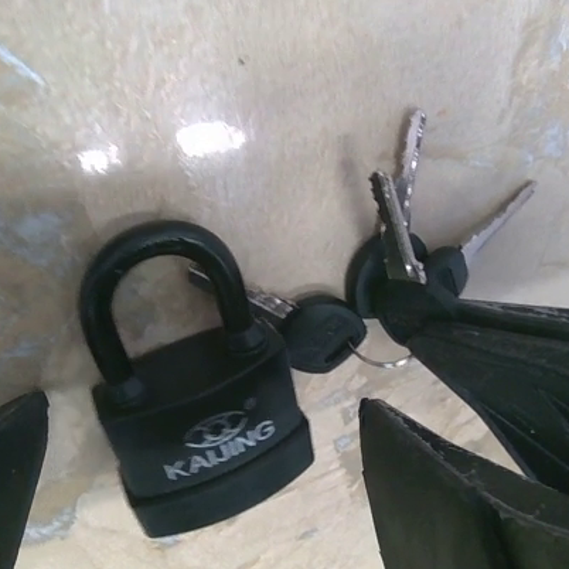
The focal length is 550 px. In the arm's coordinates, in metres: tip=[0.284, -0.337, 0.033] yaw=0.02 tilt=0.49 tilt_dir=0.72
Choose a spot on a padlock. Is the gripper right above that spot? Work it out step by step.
Padlock: pixel (201, 418)
Going straight down, the gripper lands at: (200, 406)
Gap right in the picture ≈ -0.003 m
Gap up in the picture ≈ 0.002 m
Picture right, in the arm's axes = (cos(yaw), sin(yaw)) = (cos(0.02), sin(0.02)) = (1.000, 0.020)
Picture up, in the arm's axes = (-sin(yaw), cos(yaw)) = (-0.020, 1.000)
Move = gap right × picture right + gap up × picture up = -0.003 × (1.000, 0.020) + 0.002 × (-0.020, 1.000) = (-0.003, 0.002) m
New position = tip + move = (0.284, -0.337) + (-0.003, 0.002) = (0.281, -0.335) m
Distance to move = √((-0.003)² + 0.002²) = 0.004 m
Lined up (within 0.02 m)? 0.004 < 0.02, so yes
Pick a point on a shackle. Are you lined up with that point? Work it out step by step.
Shackle: pixel (145, 241)
Going straight down, the gripper lands at: (200, 406)
Gap right in the picture ≈ -0.011 m
Gap up in the picture ≈ 0.046 m
Picture right, in the arm's axes = (cos(yaw), sin(yaw)) = (cos(0.02), sin(0.02)) = (1.000, 0.020)
Picture up, in the arm's axes = (-sin(yaw), cos(yaw)) = (-0.020, 1.000)
Move = gap right × picture right + gap up × picture up = -0.011 × (1.000, 0.020) + 0.046 × (-0.020, 1.000) = (-0.012, 0.046) m
New position = tip + move = (0.284, -0.337) + (-0.012, 0.046) = (0.272, -0.291) m
Distance to move = √((-0.012)² + 0.046²) = 0.048 m
Lined up (within 0.02 m)? 0.048 ≥ 0.02, so no
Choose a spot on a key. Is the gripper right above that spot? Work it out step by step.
Key: pixel (322, 329)
Going straight down, the gripper lands at: (200, 406)
Gap right in the picture ≈ 0.043 m
Gap up in the picture ≈ 0.008 m
Picture right, in the arm's axes = (cos(yaw), sin(yaw)) = (cos(0.02), sin(0.02)) = (1.000, 0.020)
Picture up, in the arm's axes = (-sin(yaw), cos(yaw)) = (-0.020, 1.000)
Move = gap right × picture right + gap up × picture up = 0.043 × (1.000, 0.020) + 0.008 × (-0.020, 1.000) = (0.043, 0.009) m
New position = tip + move = (0.284, -0.337) + (0.043, 0.009) = (0.327, -0.328) m
Distance to move = √(0.043² + 0.009²) = 0.044 m
Lined up (within 0.02 m)? 0.044 ≥ 0.02, so no
